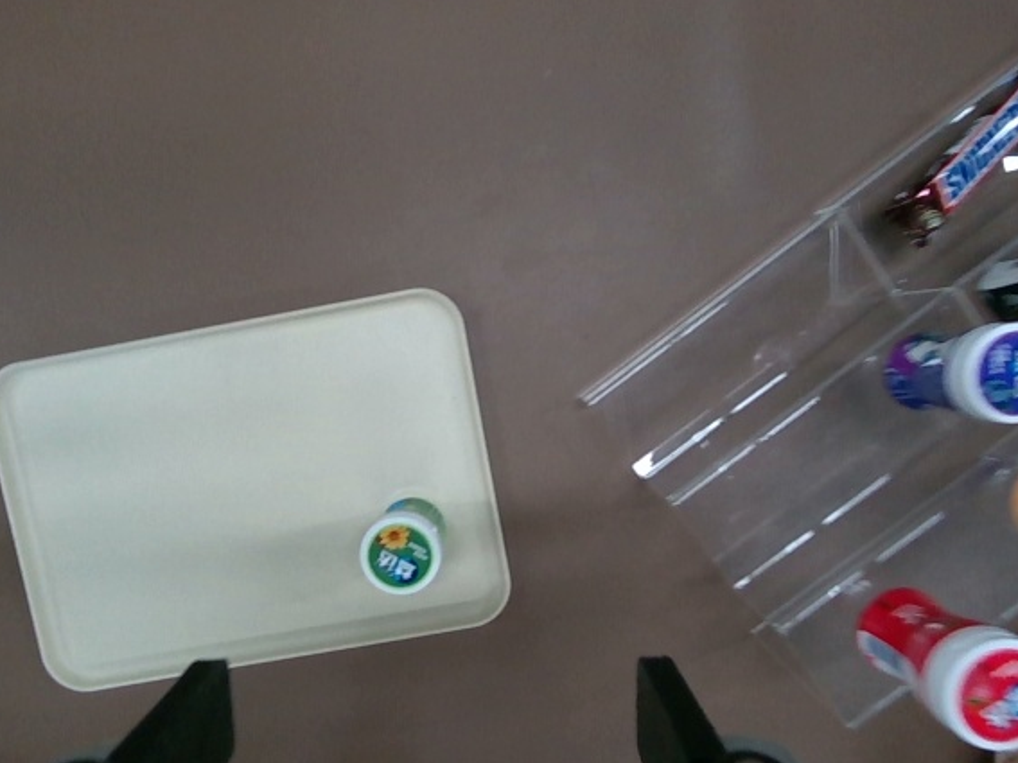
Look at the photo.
Any idea how wide the tray is? In cm, please. A rough figure will do.
27 cm
Find the depth of the gum. In cm, please. A rough figure will do.
45 cm
The tray, length end to end? In cm, please. A rough figure will do.
39 cm
Estimate how far from the lens the tray is. In cm, please. A rough figure will do.
55 cm
